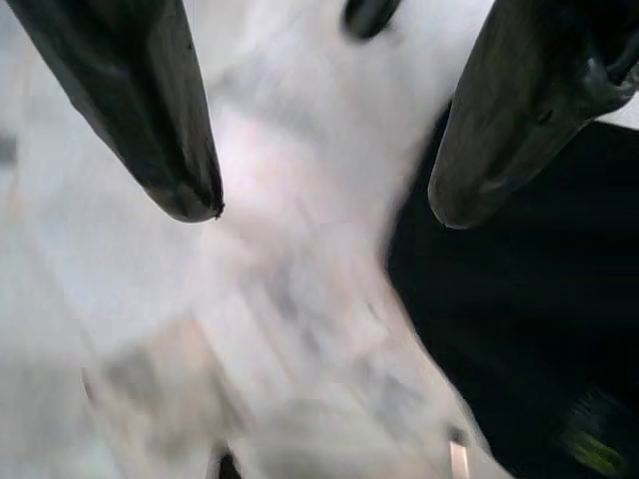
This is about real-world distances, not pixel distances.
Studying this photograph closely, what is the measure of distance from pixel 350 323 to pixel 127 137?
2.352 ft

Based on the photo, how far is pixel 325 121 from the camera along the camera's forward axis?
2.419 feet

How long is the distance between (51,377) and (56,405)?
61mm

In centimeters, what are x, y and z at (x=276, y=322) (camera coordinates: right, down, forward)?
(-8.1, 16.5, 73.9)

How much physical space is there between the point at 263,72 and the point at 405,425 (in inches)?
30.40

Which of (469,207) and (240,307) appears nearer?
(469,207)

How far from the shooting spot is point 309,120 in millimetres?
740

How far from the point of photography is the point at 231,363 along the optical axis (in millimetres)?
754

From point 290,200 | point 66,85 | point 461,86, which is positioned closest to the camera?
point 66,85

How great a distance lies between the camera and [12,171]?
746 mm

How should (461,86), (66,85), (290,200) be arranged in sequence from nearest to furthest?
(66,85)
(461,86)
(290,200)

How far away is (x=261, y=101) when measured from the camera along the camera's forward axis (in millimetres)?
762

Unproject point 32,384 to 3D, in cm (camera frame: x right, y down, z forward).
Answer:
(-59.8, 31.7, 83.4)

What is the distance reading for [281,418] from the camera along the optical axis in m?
0.819

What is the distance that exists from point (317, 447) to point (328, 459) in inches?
1.48

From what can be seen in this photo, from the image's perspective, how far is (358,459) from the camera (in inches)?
33.34

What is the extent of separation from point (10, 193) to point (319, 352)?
0.649m

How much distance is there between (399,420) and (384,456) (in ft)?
0.283

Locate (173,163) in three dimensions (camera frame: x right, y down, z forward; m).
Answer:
(-0.025, -0.012, 0.068)

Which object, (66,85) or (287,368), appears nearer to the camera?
(66,85)

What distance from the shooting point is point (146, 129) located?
0.062 meters

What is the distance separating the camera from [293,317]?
0.736 metres

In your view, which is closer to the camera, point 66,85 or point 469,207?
point 66,85
